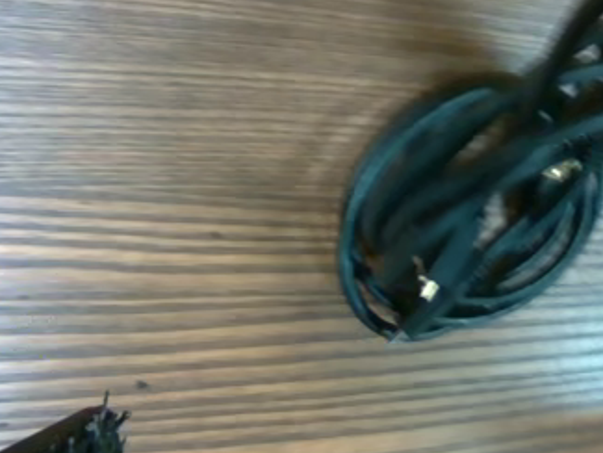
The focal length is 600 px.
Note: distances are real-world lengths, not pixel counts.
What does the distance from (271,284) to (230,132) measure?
0.055m

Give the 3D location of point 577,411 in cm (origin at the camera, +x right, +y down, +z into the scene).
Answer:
(13.0, 8.8, 26.5)

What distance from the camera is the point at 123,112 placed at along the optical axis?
191mm

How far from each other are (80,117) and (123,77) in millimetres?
17

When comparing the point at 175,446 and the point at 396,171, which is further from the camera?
the point at 175,446

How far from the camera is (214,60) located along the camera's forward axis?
189 millimetres

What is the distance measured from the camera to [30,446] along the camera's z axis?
85 mm

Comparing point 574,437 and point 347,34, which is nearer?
point 347,34

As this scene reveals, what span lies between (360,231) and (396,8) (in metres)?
0.075

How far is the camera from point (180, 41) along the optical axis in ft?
0.612

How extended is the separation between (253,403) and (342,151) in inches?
3.96

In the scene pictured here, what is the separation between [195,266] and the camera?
21.0cm

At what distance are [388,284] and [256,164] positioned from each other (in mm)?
61

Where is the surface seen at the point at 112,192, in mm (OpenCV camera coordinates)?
(-56, -10, 198)

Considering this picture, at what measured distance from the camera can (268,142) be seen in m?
0.200

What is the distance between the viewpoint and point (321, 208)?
0.211m

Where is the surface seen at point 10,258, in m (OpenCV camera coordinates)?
(-0.086, 0.010, 0.200)

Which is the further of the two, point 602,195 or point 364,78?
point 602,195

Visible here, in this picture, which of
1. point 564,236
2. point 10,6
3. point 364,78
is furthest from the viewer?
point 564,236

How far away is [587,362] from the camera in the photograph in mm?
257

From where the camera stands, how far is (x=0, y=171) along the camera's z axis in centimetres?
19.1

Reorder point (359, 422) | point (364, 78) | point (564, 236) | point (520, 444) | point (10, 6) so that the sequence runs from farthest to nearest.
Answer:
1. point (520, 444)
2. point (359, 422)
3. point (564, 236)
4. point (364, 78)
5. point (10, 6)
